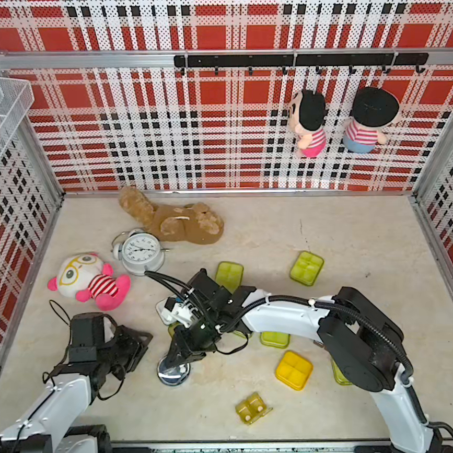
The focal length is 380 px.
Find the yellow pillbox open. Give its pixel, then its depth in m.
(293, 371), 0.865 m
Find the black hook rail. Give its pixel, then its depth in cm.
(418, 59), 90.2 cm
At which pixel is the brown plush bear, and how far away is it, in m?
(194, 223), 1.035 m
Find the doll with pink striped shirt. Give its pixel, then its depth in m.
(308, 117), 0.973 m
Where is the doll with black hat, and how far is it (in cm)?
(373, 108), 94.6 cm
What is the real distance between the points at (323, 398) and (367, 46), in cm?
82.3
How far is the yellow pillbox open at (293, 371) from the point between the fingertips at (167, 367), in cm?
28.3
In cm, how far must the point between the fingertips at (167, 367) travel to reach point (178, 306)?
13.3
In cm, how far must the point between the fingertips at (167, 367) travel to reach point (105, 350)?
15.3
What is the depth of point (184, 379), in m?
0.85
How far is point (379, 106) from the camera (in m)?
0.94
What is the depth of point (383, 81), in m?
0.99
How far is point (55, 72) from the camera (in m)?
0.95
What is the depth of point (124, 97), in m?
1.02
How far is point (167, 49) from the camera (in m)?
0.92
